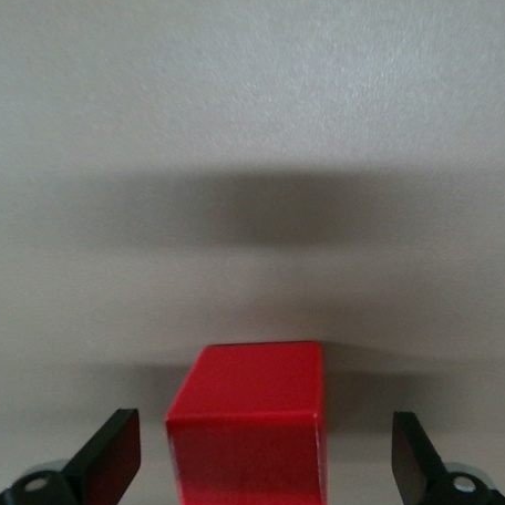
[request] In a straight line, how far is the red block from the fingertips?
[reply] Roughly 3.7 centimetres
